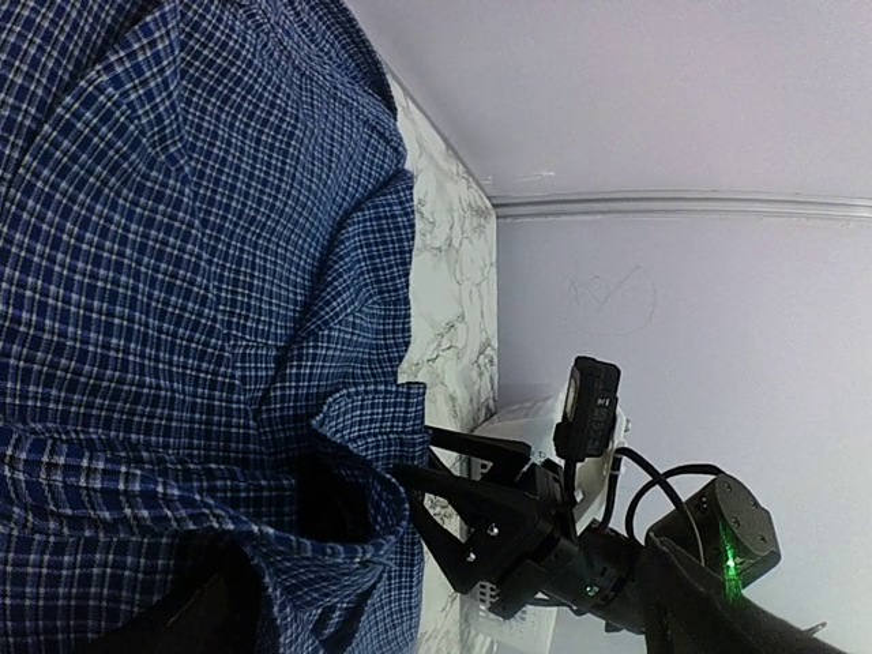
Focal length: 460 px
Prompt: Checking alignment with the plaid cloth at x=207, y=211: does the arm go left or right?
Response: Left.

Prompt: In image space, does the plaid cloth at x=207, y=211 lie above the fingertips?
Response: Yes.

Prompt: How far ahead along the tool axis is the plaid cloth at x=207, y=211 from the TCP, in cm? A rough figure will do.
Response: 10cm.

